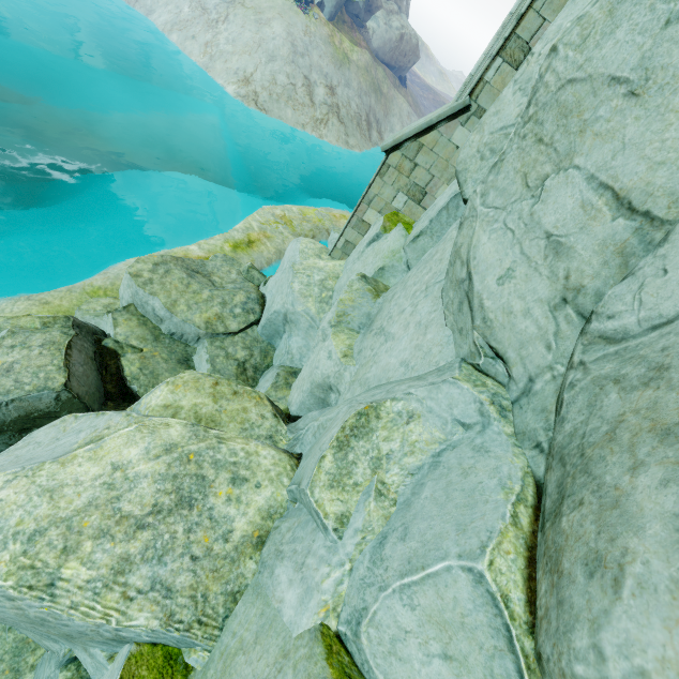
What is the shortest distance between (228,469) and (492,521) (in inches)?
94.2

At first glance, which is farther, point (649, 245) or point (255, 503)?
point (255, 503)

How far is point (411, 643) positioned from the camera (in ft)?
6.28

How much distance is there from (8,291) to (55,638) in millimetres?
12735

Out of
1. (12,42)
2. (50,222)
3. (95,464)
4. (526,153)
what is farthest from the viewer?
(12,42)

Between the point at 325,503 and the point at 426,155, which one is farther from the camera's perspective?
the point at 426,155

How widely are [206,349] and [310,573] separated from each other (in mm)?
6805

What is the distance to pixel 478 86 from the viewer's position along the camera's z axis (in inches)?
289

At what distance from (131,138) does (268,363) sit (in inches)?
977

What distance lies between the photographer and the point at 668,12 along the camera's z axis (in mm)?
1844

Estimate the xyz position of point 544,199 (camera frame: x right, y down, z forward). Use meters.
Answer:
(1.54, -1.05, 2.56)

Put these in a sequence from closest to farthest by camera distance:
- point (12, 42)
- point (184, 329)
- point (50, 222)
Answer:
point (184, 329) → point (50, 222) → point (12, 42)

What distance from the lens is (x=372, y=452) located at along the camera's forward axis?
111 inches

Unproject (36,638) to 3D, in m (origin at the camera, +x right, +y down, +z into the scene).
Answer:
(-3.43, 3.40, 3.91)

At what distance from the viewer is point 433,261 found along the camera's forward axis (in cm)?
468

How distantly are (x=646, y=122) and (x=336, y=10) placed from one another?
40976mm

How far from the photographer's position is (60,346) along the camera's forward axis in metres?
6.40

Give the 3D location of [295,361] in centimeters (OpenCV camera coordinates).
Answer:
(-113, 56, 874)

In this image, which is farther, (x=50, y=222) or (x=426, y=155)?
(x=50, y=222)

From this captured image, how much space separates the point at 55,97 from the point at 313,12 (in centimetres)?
2218

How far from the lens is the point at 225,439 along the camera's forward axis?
348 centimetres

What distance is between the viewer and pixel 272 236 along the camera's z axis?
1873 cm

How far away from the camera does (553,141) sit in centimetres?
249
